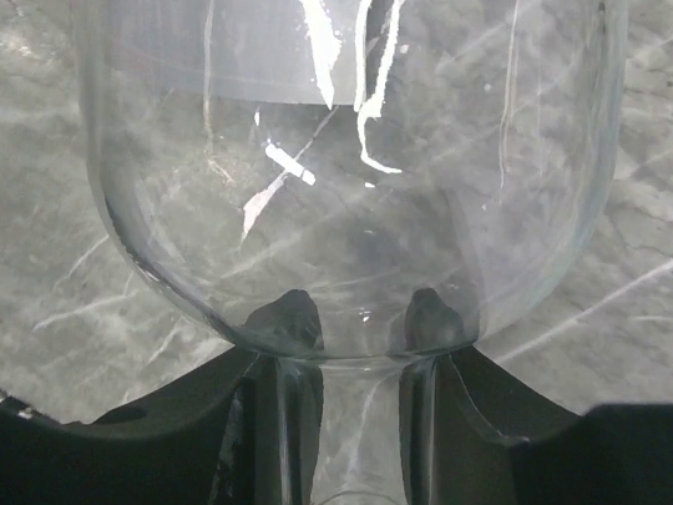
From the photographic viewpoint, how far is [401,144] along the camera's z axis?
17.9 cm

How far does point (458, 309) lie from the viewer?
0.639 ft

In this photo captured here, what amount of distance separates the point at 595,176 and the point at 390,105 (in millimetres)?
77

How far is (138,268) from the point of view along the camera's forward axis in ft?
0.66

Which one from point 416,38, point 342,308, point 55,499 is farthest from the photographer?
point 342,308

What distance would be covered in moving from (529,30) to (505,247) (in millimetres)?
73

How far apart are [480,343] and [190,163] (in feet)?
0.41

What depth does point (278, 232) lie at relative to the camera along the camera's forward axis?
0.621 feet

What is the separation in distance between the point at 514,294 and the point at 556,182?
4.3 cm

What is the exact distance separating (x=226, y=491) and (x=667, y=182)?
18.1 cm

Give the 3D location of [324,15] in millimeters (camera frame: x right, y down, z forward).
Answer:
(-3, -74, 169)

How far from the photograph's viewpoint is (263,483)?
0.322 ft

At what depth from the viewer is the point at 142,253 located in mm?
197

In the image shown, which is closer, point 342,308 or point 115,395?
point 342,308

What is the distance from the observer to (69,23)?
7.03 inches

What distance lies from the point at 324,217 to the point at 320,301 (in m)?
0.03

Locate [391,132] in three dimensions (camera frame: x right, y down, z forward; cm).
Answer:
(1.9, -4.0, 17.8)

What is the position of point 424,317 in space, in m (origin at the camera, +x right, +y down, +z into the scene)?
(0.032, 0.023, 0.192)

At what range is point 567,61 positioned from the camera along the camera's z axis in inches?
6.73

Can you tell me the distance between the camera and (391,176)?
7.15 inches

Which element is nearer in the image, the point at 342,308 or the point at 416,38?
the point at 416,38

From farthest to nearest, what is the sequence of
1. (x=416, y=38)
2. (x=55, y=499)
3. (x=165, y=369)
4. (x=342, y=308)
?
(x=165, y=369), (x=342, y=308), (x=416, y=38), (x=55, y=499)

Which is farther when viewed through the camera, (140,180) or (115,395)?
(115,395)
